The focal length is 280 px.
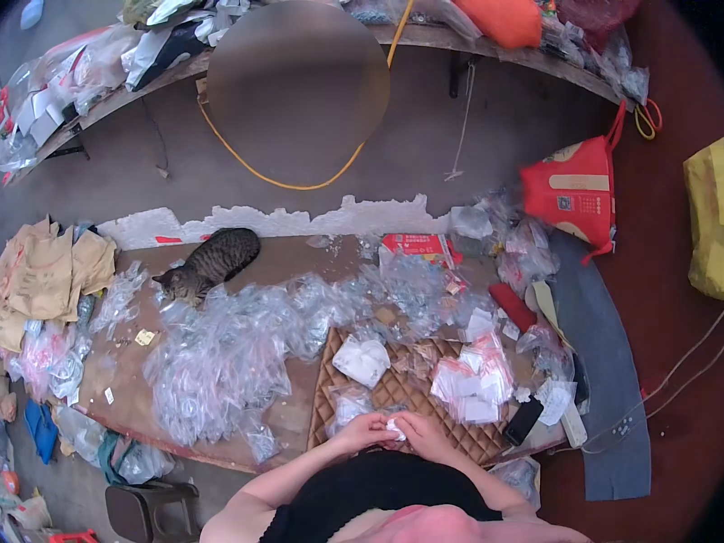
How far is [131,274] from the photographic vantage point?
100.4cm

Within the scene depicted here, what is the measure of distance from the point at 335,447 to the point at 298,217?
2.759ft

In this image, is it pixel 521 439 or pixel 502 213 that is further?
pixel 502 213

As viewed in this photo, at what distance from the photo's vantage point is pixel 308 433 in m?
0.629

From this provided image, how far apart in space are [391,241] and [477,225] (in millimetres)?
332

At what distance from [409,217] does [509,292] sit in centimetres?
46.6

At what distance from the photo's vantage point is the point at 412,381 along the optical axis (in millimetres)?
742

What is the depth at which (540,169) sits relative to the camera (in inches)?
25.53

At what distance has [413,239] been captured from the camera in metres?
1.083

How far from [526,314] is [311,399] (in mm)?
743

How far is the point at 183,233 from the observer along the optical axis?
3.535 ft

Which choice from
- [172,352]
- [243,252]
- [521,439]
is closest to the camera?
[521,439]

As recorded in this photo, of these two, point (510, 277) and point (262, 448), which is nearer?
point (262, 448)

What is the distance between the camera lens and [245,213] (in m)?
1.029

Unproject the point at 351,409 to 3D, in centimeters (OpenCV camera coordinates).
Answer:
(-2.3, 34.4, 63.3)

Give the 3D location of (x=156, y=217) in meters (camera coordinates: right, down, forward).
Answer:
(-0.916, -0.251, 0.985)

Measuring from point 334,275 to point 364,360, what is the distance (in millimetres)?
361

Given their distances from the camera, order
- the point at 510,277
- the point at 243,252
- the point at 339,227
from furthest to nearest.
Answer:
the point at 339,227 → the point at 243,252 → the point at 510,277

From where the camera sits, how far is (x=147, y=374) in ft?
2.342

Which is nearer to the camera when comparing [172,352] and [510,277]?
[172,352]

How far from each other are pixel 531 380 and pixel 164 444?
3.936ft

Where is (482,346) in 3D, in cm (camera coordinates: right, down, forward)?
(37.8, 23.0, 78.9)

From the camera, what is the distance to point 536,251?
32.53 inches
